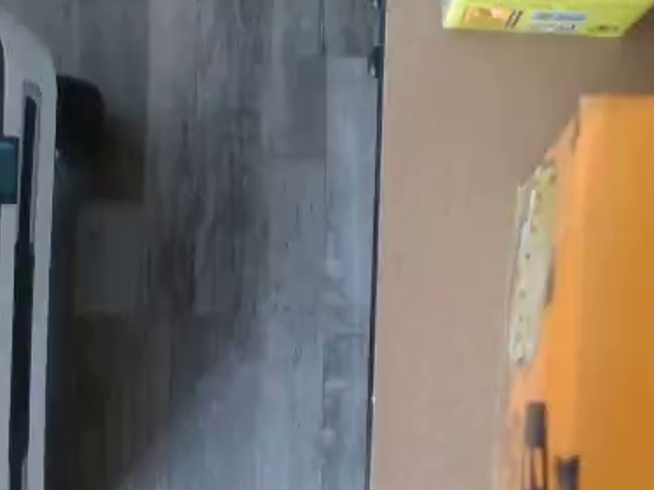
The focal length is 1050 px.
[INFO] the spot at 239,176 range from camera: 102.2 cm
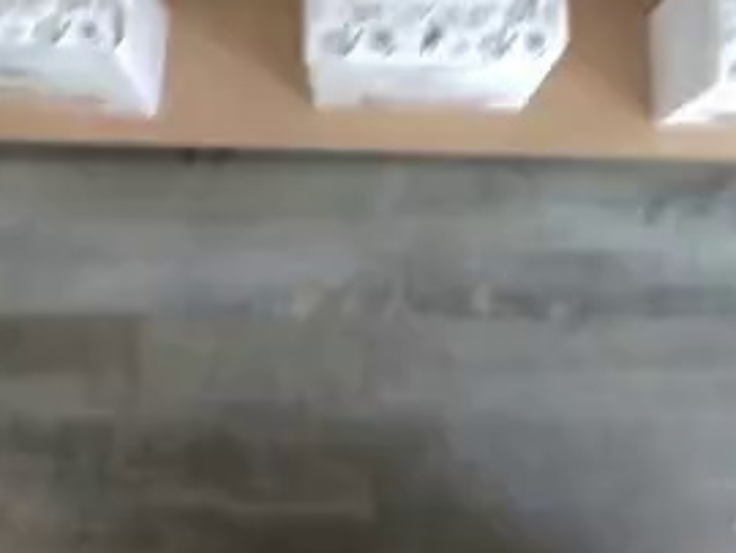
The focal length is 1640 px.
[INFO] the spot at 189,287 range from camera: 101.9 cm
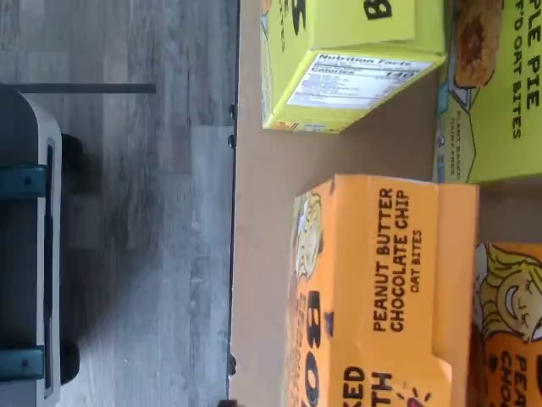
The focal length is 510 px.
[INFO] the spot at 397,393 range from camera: 16.9 cm
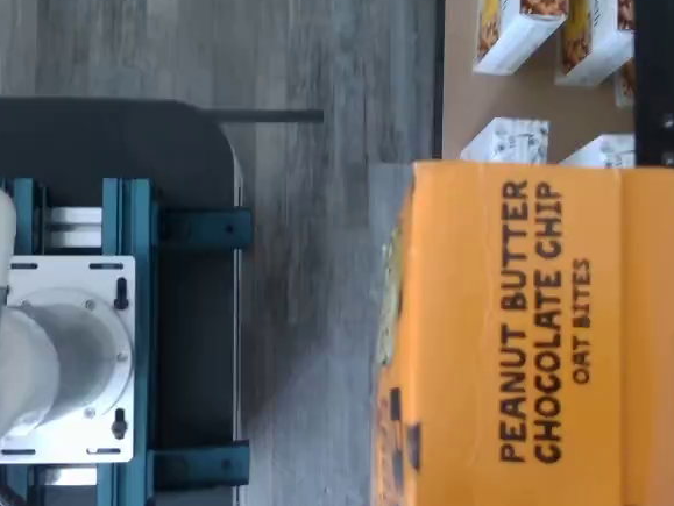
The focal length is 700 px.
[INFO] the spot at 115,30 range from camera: 108.4 cm
